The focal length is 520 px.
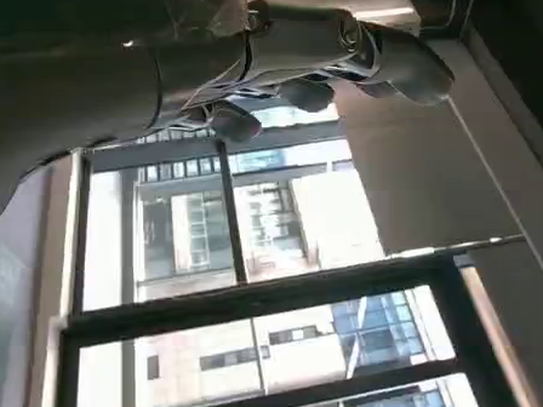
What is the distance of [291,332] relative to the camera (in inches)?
104.25

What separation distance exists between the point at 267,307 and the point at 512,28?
7.419 ft

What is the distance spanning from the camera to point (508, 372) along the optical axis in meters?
2.334

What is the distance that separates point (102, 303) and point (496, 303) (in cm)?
205.2

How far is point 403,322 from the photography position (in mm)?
2621

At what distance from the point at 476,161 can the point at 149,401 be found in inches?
85.73

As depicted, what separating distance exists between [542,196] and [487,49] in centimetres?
99.5

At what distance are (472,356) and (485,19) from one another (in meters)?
2.090

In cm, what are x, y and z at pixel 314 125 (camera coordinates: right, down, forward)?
(28.2, -49.4, 332.5)

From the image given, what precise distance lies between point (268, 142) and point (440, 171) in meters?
1.067

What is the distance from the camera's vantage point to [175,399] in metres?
2.501

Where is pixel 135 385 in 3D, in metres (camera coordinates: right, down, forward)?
(-0.660, 0.894, 2.560)

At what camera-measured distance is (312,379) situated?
2506mm

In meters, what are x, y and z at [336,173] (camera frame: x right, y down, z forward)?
(0.408, -0.182, 3.210)

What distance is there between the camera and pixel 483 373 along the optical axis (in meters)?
2.367

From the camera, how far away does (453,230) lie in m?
2.695

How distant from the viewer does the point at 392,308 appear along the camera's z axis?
267.2 centimetres

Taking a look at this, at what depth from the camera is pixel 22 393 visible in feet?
7.297
